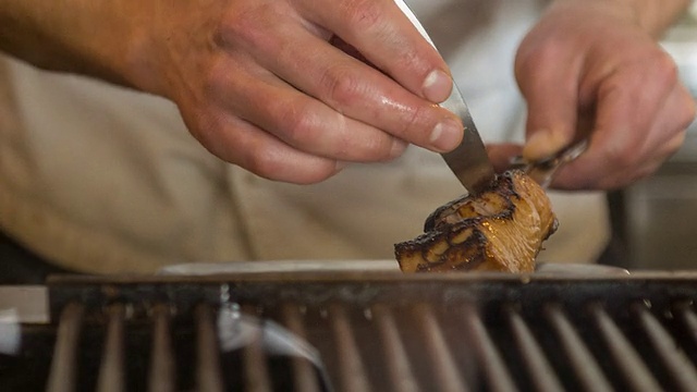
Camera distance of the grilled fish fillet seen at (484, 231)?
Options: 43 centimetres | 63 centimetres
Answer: 63 centimetres
